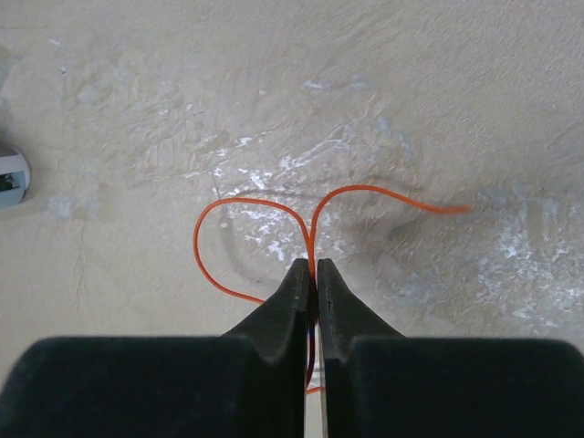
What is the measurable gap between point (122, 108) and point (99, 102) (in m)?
0.01

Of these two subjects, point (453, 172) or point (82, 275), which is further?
point (82, 275)

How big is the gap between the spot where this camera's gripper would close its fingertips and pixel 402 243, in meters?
0.04

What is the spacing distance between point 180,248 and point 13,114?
0.12 metres

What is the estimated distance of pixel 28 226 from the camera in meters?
0.24

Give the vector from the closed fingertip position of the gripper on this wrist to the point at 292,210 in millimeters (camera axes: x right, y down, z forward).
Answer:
(-8, -21, 25)

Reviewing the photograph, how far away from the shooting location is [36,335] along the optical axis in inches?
10.14

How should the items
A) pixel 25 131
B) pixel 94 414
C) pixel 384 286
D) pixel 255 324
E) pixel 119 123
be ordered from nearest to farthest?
pixel 94 414
pixel 255 324
pixel 384 286
pixel 119 123
pixel 25 131

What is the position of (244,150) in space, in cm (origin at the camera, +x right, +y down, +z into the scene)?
(-2.1, -3.0, 17.5)

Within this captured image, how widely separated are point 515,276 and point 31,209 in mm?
249

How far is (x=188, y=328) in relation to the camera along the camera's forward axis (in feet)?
0.69

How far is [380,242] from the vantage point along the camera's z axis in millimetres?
163

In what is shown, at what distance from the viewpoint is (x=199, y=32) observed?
170 millimetres

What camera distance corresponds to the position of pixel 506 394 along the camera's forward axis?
0.098 feet

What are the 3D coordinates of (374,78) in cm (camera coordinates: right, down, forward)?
(3.1, -5.3, 14.9)

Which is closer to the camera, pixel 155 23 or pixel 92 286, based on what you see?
pixel 155 23

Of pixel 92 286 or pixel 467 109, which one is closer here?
pixel 467 109

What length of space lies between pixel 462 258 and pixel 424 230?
1.8cm

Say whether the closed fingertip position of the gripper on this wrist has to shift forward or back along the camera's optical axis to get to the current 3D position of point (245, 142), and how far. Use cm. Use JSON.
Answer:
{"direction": "forward", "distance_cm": 2.5}

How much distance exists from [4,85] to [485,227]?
0.806 ft

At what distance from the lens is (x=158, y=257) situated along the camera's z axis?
207 millimetres

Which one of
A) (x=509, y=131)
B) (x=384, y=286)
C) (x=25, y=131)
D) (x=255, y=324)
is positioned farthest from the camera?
(x=25, y=131)

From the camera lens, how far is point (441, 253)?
0.509 ft

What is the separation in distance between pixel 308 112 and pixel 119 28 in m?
0.10

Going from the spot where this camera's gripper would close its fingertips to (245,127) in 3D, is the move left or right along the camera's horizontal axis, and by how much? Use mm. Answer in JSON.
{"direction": "left", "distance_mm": 28}

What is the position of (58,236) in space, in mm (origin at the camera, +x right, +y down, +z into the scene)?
(-130, 10, 229)

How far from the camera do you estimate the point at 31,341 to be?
262 mm
